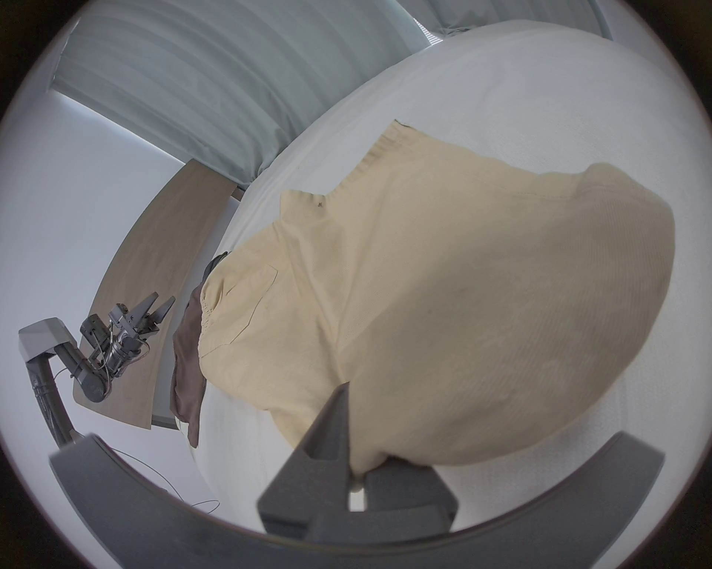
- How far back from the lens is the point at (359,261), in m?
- Approx. 0.138 meters.
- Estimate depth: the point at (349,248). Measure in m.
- Approx. 0.164 meters.
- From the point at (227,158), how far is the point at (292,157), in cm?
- Approx. 77.2 centimeters.
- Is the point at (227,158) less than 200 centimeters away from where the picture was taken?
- Yes.
